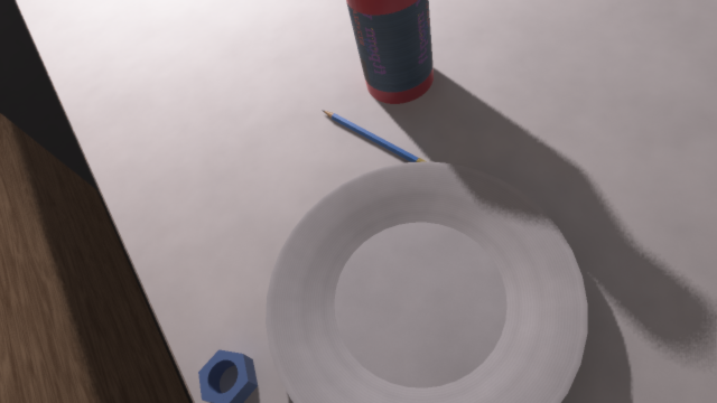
What depth would a depth sensor at the camera report for the plate at (426, 293)?
Answer:
11.9 inches
The nut at (215, 375): less than 5 inches from camera?
Answer:
no
Order the bottle at (393, 47) and the surface at (120, 106) by distance to the camera: which is closest?
Answer:
the bottle at (393, 47)
Kindly provide the distance between the plate at (426, 293) and the nut at (215, 375).
Answer:
6.1 inches
How far off is the surface at (669, 143) from whoever took this picture?
Answer:
13.1 inches
What's the range from the camera to the pencil at (374, 138)?
Answer:
15.1 inches
